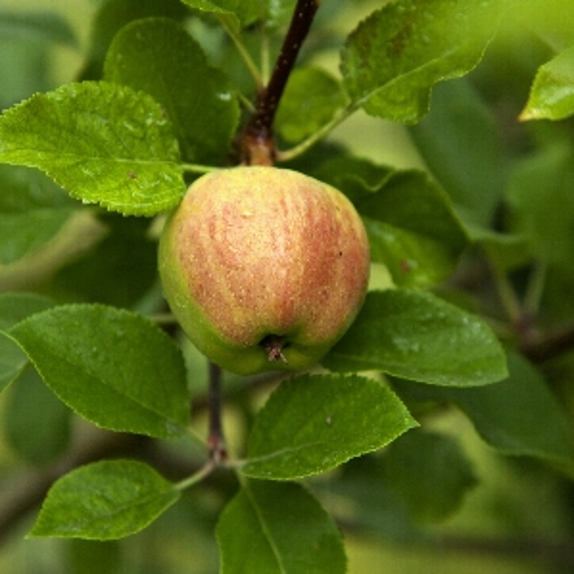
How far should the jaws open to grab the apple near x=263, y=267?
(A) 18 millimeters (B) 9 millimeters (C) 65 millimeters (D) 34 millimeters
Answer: (C) 65 millimeters
